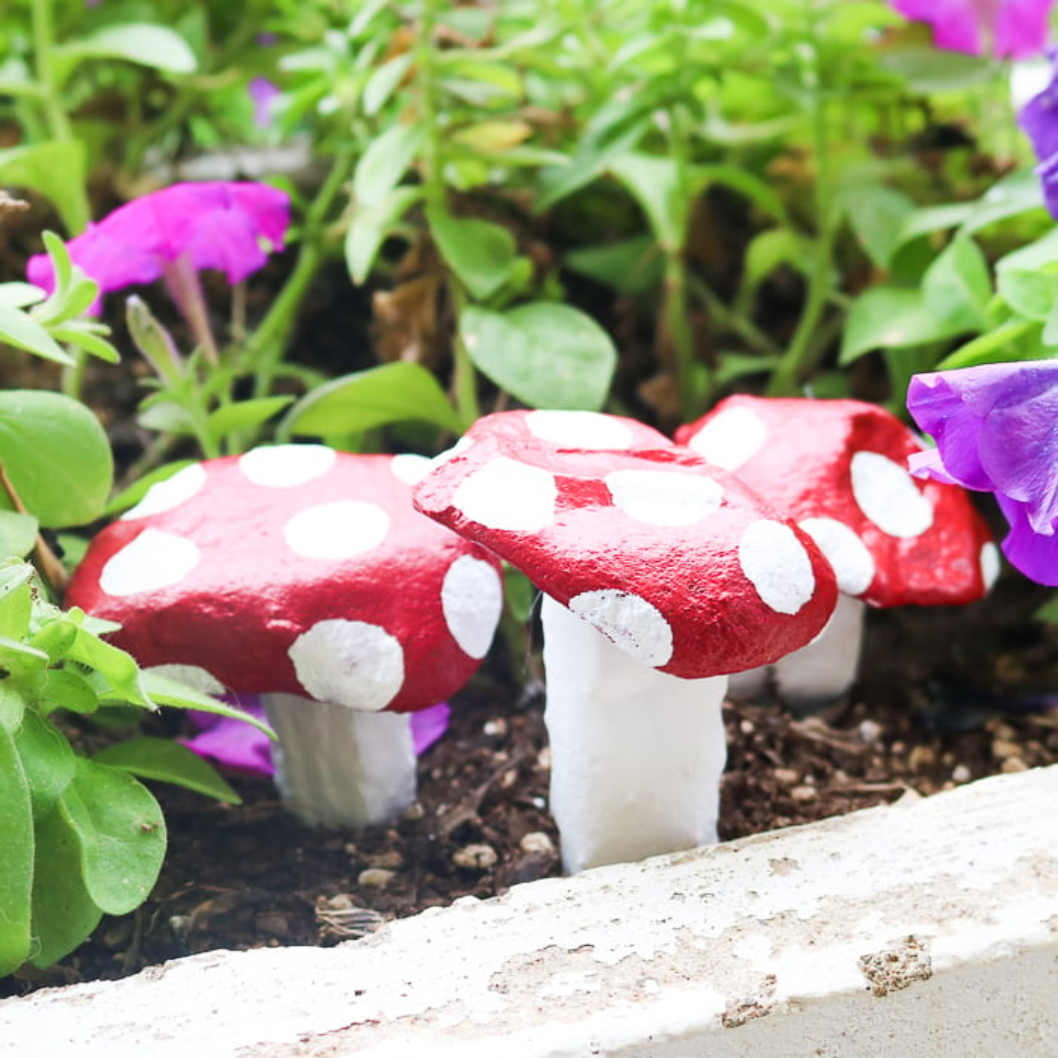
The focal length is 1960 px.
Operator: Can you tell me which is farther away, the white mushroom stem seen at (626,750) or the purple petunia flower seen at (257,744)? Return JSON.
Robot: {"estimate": "purple petunia flower"}
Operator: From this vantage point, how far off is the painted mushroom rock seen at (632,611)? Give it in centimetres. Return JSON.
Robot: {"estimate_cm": 38.6}
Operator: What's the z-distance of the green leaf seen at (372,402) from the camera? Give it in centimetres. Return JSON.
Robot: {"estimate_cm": 52.2}
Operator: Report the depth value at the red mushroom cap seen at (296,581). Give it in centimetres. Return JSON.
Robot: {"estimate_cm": 41.4}
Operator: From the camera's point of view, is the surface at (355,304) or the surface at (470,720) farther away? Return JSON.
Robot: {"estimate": "surface at (355,304)"}
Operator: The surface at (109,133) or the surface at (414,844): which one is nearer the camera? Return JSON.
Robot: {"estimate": "surface at (414,844)"}
